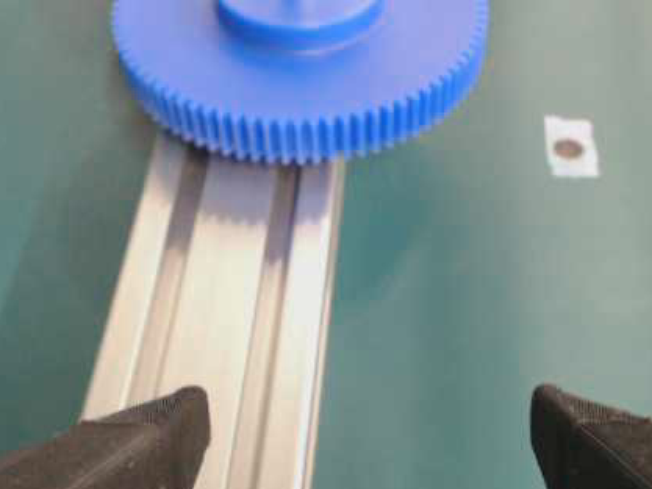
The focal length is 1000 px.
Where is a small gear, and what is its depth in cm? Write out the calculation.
Pixel: (302, 64)
Edge pixels: (132, 82), (474, 82)
Apparent size = 474 - 132 = 342 px
Actual size ≈ 10.7 cm
Distance = focal length × actual size / apparent size = 1000 × 10.7 / 342 = 31.3 cm
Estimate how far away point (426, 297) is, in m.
0.32
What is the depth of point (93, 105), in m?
0.38
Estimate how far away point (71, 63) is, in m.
0.39
